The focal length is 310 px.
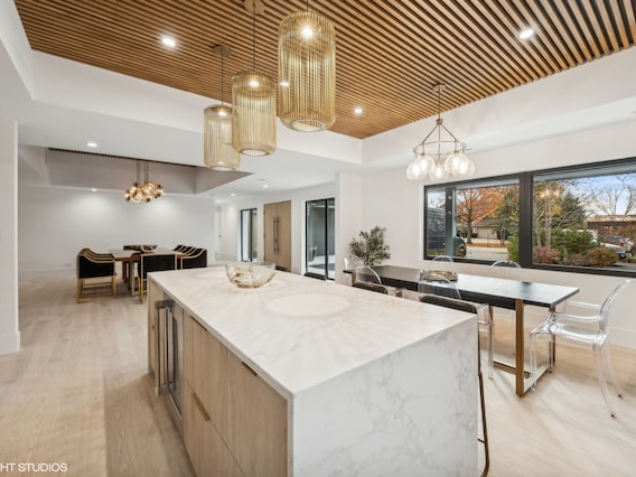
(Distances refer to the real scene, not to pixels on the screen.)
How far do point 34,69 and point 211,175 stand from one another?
19.1ft

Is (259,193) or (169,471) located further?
(259,193)

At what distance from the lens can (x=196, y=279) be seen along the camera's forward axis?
8.05ft

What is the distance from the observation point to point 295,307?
160 centimetres

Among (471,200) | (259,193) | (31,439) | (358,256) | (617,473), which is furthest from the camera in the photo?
(259,193)

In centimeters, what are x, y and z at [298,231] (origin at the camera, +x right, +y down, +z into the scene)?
(-51, -20, 849)

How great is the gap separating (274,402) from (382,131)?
471 centimetres

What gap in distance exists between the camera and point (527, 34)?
8.03 ft

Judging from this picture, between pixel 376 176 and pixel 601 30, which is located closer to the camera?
pixel 601 30

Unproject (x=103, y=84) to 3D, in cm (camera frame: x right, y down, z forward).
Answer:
(-208, -150, 311)

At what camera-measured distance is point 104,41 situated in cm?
265

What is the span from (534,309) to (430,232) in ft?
6.47

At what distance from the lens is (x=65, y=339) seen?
3.71m

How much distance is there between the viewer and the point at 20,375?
2.83 m

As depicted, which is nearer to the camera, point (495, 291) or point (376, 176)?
point (495, 291)

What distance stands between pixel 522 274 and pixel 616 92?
88.2 inches

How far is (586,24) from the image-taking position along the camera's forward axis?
2.32 meters

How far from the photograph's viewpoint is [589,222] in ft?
11.8

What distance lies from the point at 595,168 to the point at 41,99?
19.0 feet

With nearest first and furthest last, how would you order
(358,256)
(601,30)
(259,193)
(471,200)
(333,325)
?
(333,325), (601,30), (471,200), (358,256), (259,193)

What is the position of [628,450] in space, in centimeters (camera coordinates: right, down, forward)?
(183, 125, 171)

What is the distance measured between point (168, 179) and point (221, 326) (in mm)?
9357

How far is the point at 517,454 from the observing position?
173 centimetres
